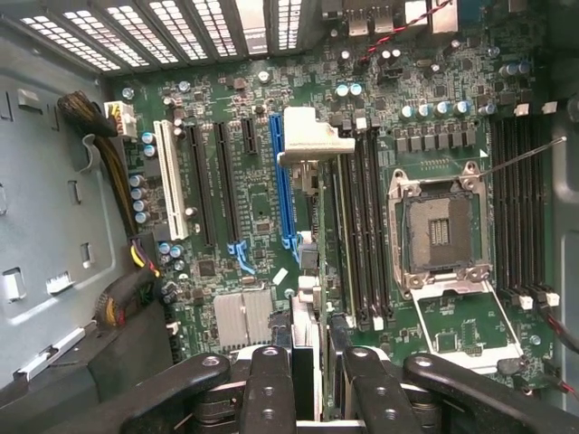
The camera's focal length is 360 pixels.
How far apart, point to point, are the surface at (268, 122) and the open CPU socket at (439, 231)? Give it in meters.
0.155 meters

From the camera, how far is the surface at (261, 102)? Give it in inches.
10.3 inches

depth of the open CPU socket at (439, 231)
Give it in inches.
10.8 inches

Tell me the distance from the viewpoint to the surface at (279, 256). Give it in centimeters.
27.7 centimeters

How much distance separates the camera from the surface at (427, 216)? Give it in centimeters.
27.2 centimeters

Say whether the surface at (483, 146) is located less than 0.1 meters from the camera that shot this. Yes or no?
no

